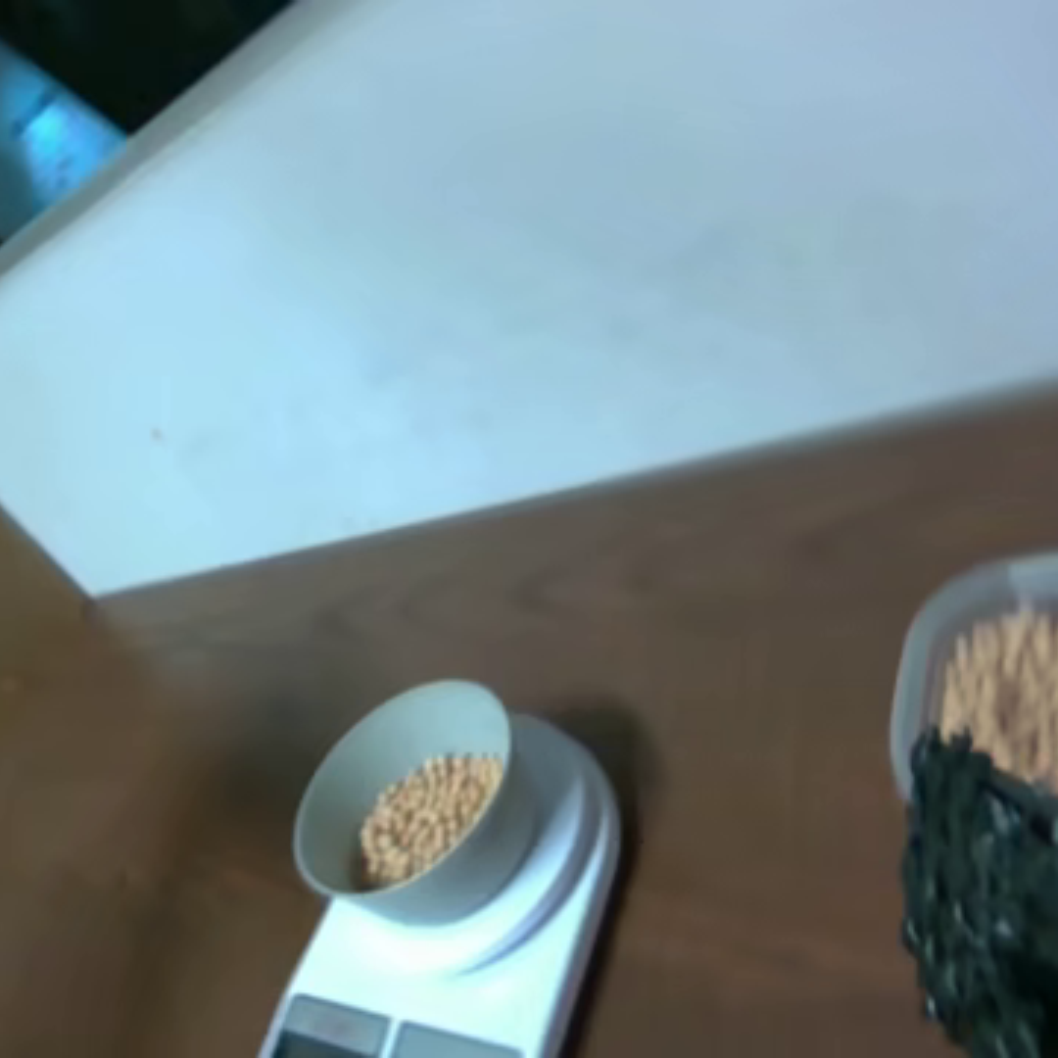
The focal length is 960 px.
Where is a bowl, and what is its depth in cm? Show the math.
Pixel: (445, 718)
Opposite edges: (380, 915), (468, 682)
Size in the image = sqrt((468 - 380)^2 + (915 - 682)^2) = 249 px
Physical size: about 11.9 cm
Depth = focal length * physical size / size in the image = 960 * 11.9 / 249 = 45.9 cm
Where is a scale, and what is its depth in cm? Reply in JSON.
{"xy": [456, 988], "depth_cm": 41.8}
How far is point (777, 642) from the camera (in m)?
0.493
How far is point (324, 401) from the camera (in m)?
0.782
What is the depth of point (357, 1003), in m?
0.445
